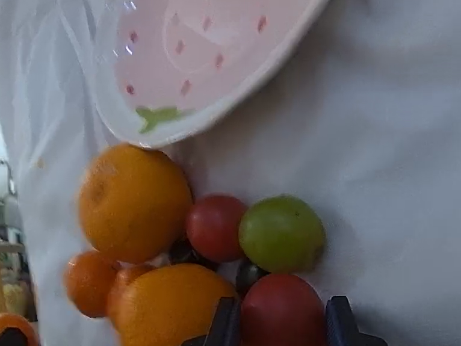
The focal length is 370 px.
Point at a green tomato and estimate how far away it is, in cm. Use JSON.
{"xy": [281, 233], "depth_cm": 13.3}
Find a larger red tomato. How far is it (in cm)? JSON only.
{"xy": [283, 325], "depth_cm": 11.8}
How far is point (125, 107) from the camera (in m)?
0.200
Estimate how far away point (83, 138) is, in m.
0.241
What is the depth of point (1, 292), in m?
1.228
